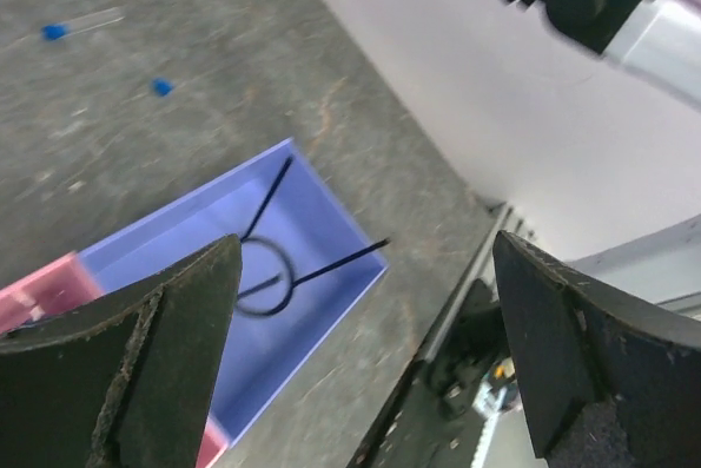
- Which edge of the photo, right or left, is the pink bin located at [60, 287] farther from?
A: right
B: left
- A
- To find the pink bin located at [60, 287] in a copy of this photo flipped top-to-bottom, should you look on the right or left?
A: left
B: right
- A
